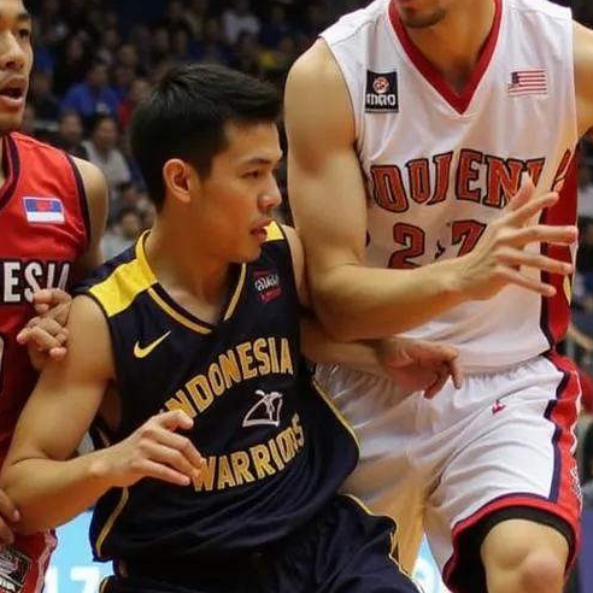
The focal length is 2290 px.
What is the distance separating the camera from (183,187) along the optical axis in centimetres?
471

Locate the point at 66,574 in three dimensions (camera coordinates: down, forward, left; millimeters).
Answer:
(1534, 12633, 1268)

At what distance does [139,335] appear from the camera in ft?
15.3

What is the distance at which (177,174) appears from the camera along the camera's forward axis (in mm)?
4717

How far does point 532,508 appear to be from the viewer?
4.80 meters

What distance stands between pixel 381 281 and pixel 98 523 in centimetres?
77

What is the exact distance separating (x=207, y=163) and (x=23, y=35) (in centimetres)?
54

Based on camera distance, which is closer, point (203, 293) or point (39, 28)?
point (203, 293)

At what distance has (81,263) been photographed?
507cm

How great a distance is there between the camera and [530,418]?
5.07 meters

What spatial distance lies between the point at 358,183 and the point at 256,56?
56.3ft

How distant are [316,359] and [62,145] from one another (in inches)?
480

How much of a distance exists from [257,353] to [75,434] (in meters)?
0.44

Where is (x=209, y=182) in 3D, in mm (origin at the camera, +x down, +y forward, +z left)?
(-232, 4684, 178)

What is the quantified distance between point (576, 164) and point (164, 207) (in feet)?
3.64

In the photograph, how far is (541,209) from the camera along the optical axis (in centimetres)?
462

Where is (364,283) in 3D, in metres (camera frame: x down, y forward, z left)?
(-0.03, 4.75, -0.14)

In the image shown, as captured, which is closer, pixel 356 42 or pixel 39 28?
pixel 356 42

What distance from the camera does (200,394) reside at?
4.71 metres

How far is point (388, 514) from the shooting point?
5.07 metres
